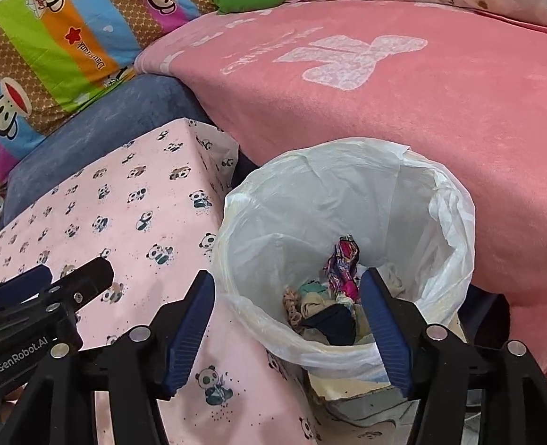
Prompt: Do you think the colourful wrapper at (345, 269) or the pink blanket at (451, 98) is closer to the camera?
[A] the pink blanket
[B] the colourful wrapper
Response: A

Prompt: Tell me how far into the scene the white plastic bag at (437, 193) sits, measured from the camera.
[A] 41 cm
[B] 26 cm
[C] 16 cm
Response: B

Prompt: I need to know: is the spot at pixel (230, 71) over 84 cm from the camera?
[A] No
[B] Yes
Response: A

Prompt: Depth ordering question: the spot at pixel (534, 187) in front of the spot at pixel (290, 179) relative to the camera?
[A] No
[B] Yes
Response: B

